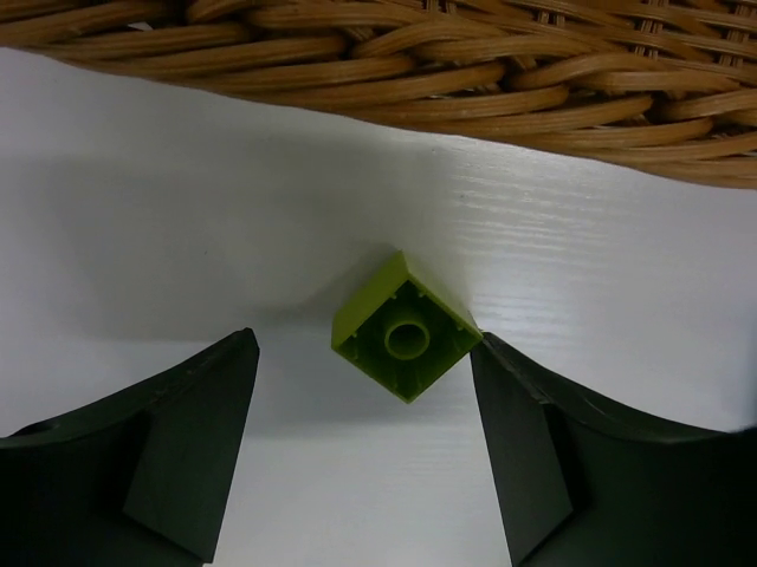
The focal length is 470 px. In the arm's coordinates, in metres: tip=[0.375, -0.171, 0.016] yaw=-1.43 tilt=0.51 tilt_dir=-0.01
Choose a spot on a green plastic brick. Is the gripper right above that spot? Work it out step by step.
Green plastic brick: at (400, 330)
Going straight down, the gripper lands at: (362, 341)
Gap right in the image ~ 0.010 m
Gap up in the image ~ 0.010 m
Image right, in the arm's axes = (cos(yaw), sin(yaw)) = (cos(-1.43), sin(-1.43)) = (0.140, -0.990)
Image up, in the arm's axes = (-sin(yaw), cos(yaw)) = (0.990, 0.140)
Move = gap right * image right + gap up * image up = 0.010 * (0.140, -0.990) + 0.010 * (0.990, 0.140) = (0.011, -0.009) m
New position = tip + move = (0.375, -0.171) + (0.011, -0.009) = (0.386, -0.180) m
Distance to move = sqrt(0.011**2 + (-0.009)**2) = 0.014 m
Lined up (within 0.02 m)? 0.014 < 0.02, so yes
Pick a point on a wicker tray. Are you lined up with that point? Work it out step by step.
Wicker tray: at (642, 83)
Going straight down, the gripper lands at: (362, 341)
Gap right in the image ~ 0.043 m
Gap up in the image ~ 0.074 m
Image right, in the arm's axes = (cos(yaw), sin(yaw)) = (cos(-1.43), sin(-1.43)) = (0.140, -0.990)
Image up, in the arm's axes = (-sin(yaw), cos(yaw)) = (0.990, 0.140)
Move = gap right * image right + gap up * image up = 0.043 * (0.140, -0.990) + 0.074 * (0.990, 0.140) = (0.079, -0.032) m
New position = tip + move = (0.375, -0.171) + (0.079, -0.032) = (0.454, -0.203) m
Distance to move = sqrt(0.079**2 + (-0.032)**2) = 0.085 m
Lined up (within 0.02 m)? 0.085 >= 0.02, so no
